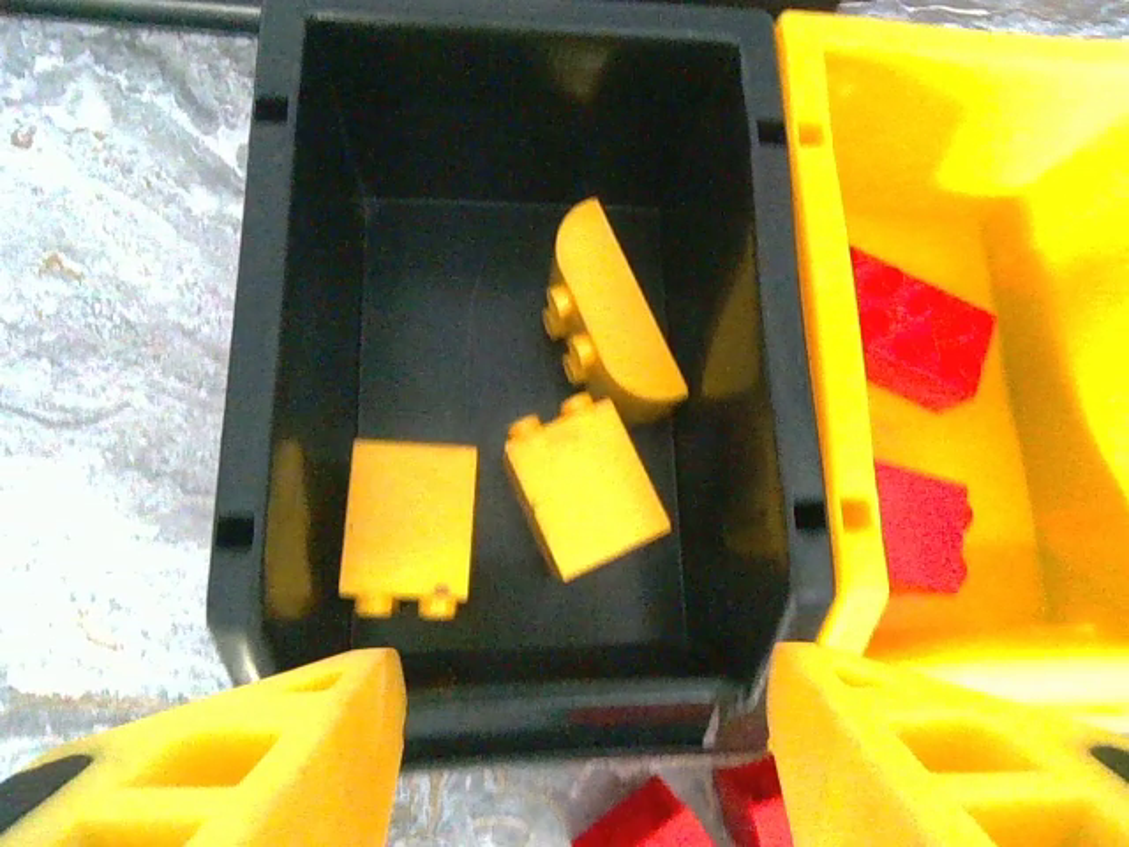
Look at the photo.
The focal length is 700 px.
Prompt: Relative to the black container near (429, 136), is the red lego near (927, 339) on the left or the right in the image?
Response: right

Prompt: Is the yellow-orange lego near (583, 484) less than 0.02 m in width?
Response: nope

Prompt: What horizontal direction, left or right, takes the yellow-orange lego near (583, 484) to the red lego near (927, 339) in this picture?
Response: right

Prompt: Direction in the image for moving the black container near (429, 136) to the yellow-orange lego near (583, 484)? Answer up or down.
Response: down

